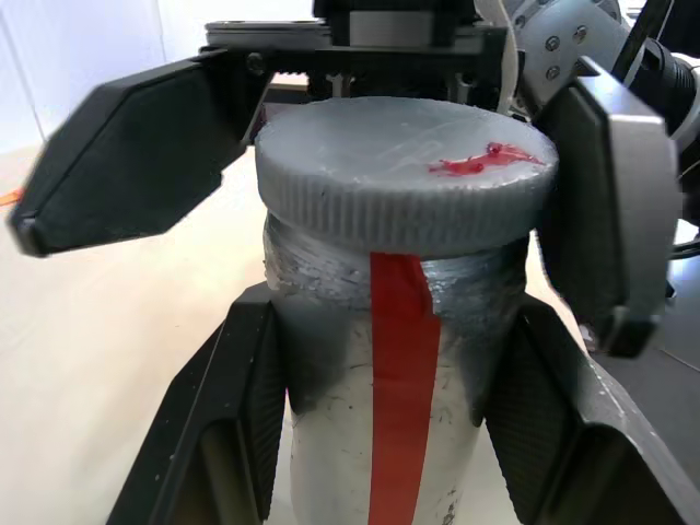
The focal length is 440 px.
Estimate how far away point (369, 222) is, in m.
0.06
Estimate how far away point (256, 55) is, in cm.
9.1
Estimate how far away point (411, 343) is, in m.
0.06
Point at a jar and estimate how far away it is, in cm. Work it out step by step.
Location: (376, 436)
Endpoints: (276, 311), (516, 311)
Apparent span = 516 − 276 = 240 px
Physical span ≈ 3.9 cm
Distance = focal length × physical span ÷ apparent span = 440 × 3.9 ÷ 240 = 7.2 cm
